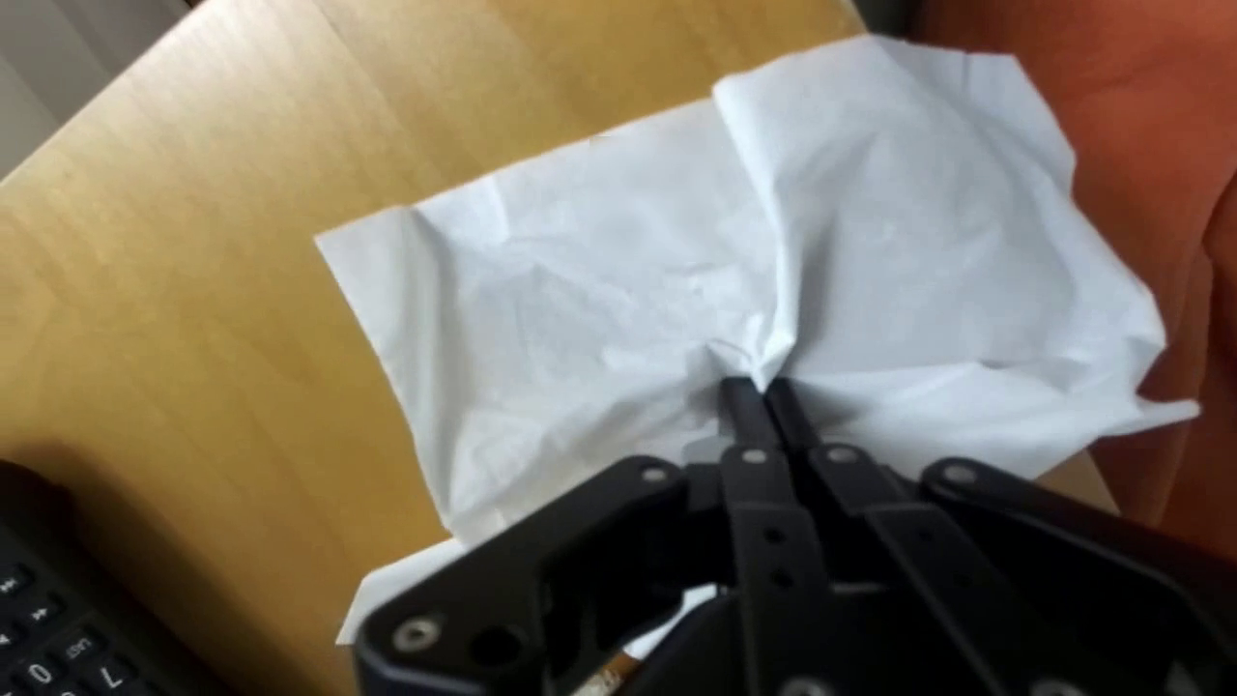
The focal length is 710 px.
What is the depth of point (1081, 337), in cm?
15.0
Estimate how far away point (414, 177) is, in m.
0.159
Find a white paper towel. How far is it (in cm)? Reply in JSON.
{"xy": [822, 230], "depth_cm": 14.9}
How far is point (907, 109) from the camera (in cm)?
14.3
